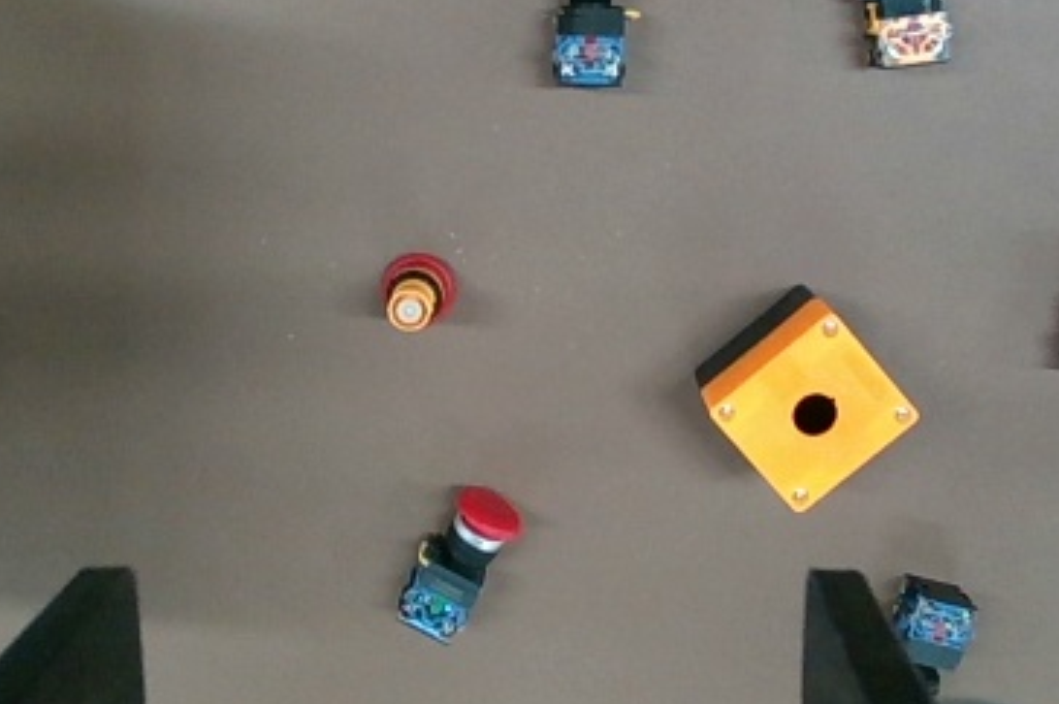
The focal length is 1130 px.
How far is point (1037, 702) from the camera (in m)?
0.647
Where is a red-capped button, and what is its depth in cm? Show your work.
Location: (484, 507)
Edge pixels: (464, 490), (513, 539)
Apparent size = √((513 − 464)² + (539 − 490)²) = 69 px
Actual size ≈ 3.7 cm
Depth = focal length × actual size / apparent size = 1130 × 3.7 / 69 = 60.6 cm
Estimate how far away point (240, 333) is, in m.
0.595
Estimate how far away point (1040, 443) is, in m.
0.618
